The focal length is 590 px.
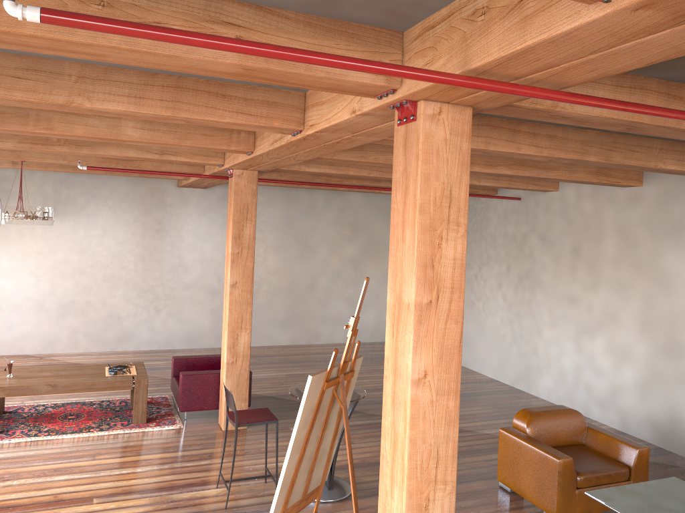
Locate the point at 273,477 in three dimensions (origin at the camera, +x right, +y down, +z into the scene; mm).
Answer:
(-621, 2255, 5364)

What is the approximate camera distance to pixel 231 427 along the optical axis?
699 centimetres

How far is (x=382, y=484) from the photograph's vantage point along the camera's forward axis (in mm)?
3091

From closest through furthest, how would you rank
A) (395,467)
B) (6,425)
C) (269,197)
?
(395,467) < (6,425) < (269,197)

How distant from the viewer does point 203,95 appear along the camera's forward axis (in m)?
3.91

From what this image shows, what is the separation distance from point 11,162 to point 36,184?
1.77 m

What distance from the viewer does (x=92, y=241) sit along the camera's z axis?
35.1 ft

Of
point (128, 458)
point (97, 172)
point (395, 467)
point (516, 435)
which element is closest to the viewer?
point (395, 467)

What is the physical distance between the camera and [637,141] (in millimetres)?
5376

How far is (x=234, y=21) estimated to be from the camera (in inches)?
99.0

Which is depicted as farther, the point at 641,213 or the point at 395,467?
the point at 641,213

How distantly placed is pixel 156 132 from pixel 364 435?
13.8 ft

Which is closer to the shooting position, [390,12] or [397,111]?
[390,12]

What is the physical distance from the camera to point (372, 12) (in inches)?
102

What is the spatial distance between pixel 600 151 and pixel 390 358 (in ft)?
10.6

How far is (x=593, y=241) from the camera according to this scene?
811 centimetres

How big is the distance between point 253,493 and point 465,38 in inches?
179

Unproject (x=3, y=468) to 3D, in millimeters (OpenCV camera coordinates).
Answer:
(-3248, 2294, 5670)

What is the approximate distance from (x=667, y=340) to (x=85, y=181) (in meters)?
9.45

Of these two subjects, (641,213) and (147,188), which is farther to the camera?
(147,188)

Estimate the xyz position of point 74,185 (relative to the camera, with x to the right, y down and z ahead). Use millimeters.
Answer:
(-4778, -782, 10569)

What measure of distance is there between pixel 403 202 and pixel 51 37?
171cm

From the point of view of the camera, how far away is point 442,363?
293 centimetres
